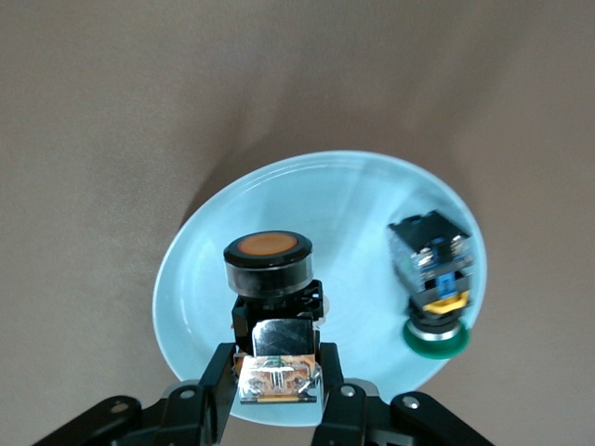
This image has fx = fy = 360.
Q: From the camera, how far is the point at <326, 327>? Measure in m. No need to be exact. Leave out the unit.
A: 0.23
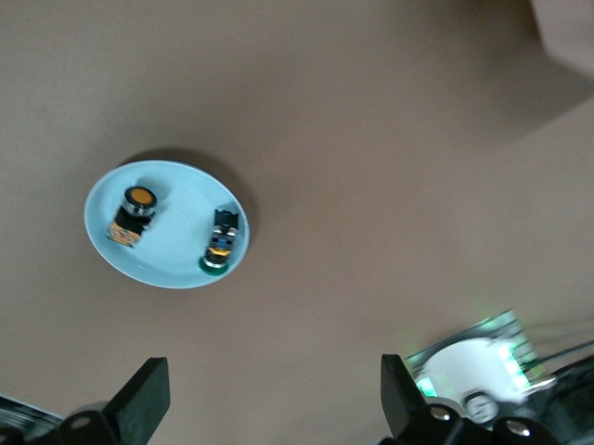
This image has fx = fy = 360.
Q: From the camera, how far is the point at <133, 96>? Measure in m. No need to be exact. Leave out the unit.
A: 0.35
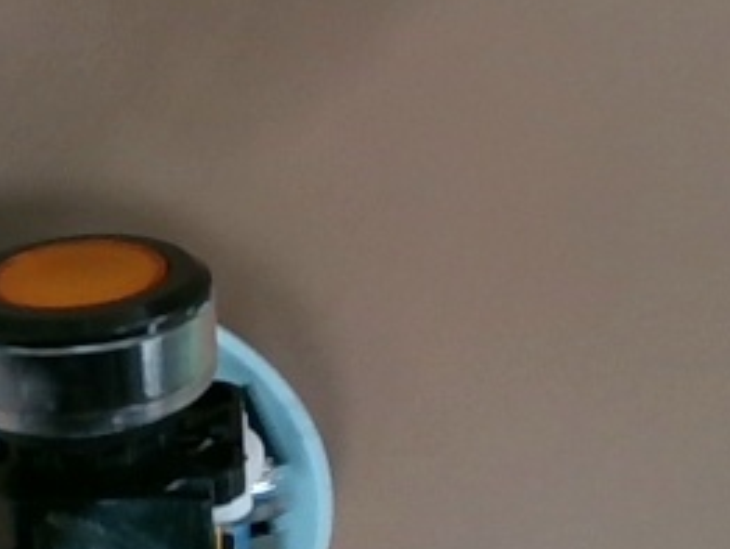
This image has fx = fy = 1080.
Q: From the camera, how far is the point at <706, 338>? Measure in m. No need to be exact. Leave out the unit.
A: 0.34
